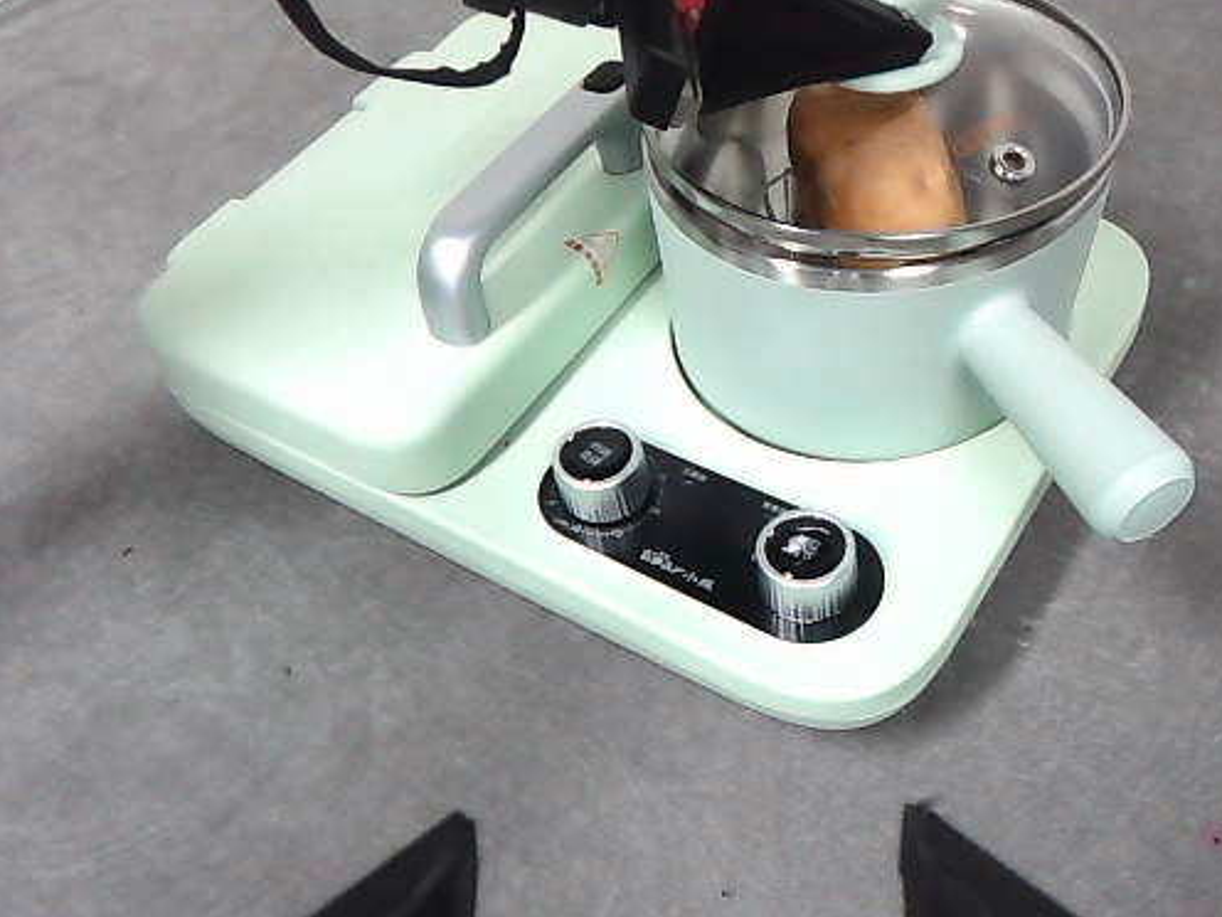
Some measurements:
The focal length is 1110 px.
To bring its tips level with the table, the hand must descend 24 centimeters.
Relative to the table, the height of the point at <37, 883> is 0 centimeters.
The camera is 36 centimeters above the table.
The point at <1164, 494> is 11 centimeters above the table.
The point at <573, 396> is 5 centimeters above the table.
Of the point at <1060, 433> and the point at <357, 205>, the point at <357, 205> is lower.
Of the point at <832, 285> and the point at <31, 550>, the point at <31, 550> is lower.
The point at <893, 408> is 8 centimeters above the table.
